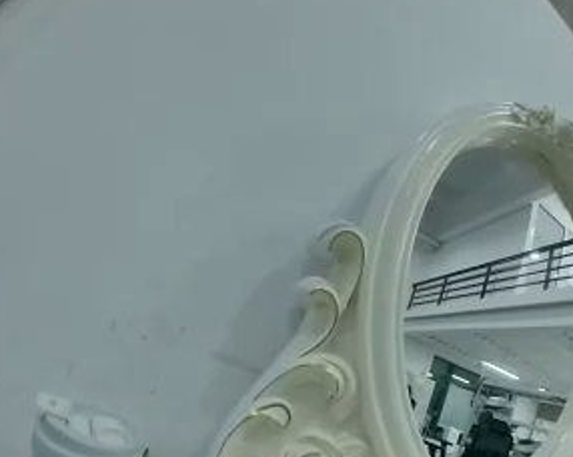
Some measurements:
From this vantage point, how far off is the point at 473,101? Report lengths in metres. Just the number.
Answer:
0.493
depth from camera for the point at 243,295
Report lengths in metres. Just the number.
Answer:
0.328
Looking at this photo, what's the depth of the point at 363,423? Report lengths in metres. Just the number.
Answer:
0.243
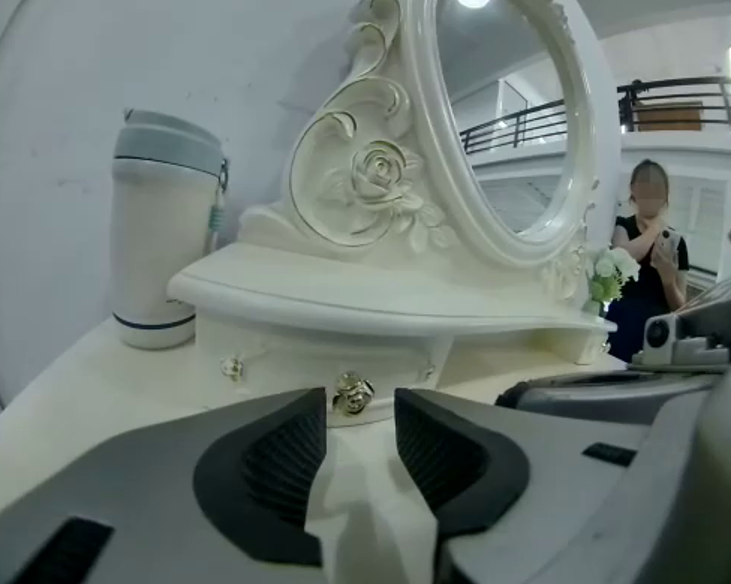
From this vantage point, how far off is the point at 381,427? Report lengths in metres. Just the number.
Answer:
0.151
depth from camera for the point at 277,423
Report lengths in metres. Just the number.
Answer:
0.071
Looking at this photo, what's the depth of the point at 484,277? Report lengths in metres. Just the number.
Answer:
0.322
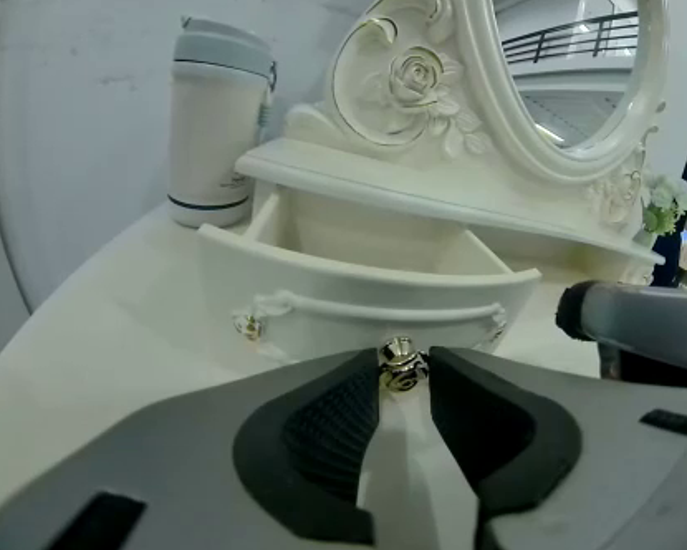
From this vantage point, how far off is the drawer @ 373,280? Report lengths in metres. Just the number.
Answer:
0.103
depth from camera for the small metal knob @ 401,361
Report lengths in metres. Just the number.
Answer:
0.109
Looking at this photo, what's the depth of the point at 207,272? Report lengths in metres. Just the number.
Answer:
0.120
